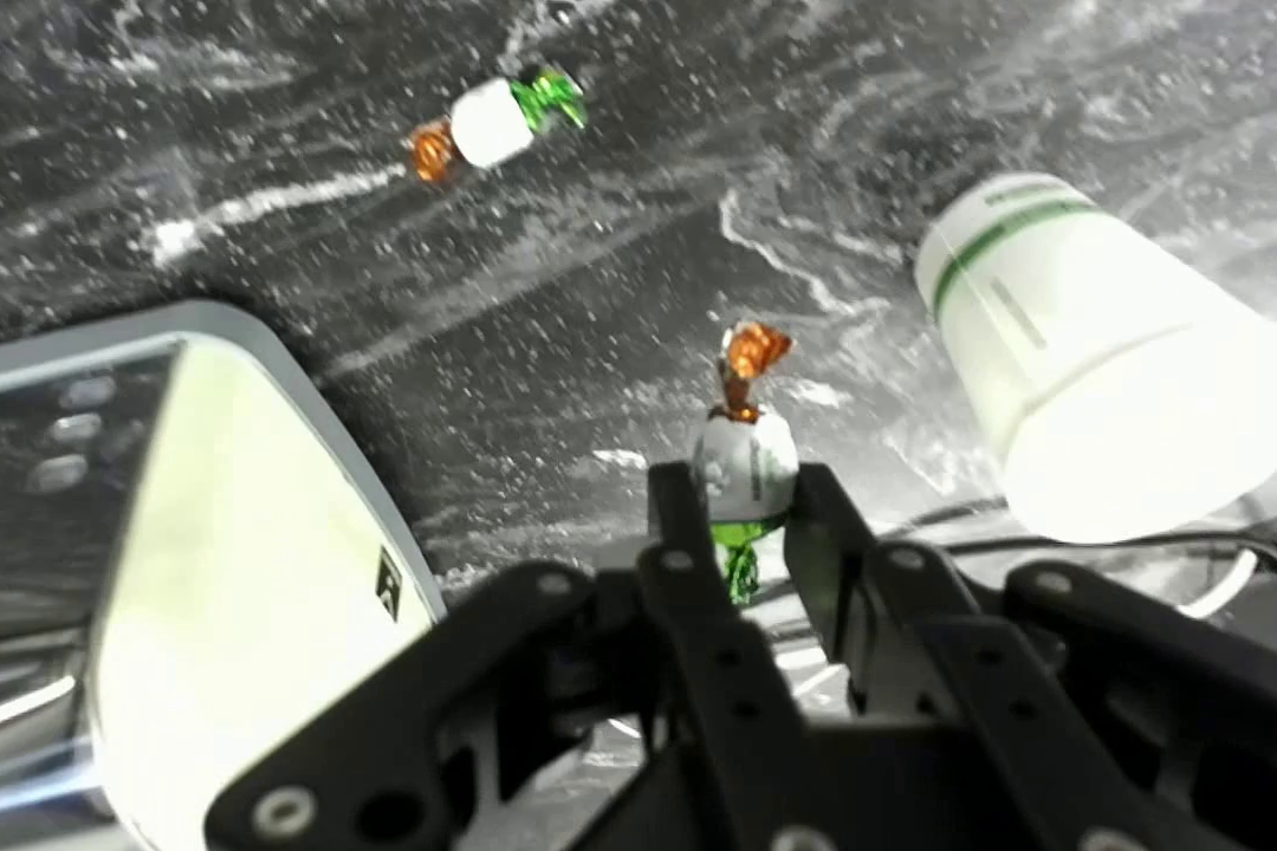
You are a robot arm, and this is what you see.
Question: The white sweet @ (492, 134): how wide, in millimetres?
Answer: ~22 millimetres

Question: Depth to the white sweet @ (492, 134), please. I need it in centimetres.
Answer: ~26.0 centimetres

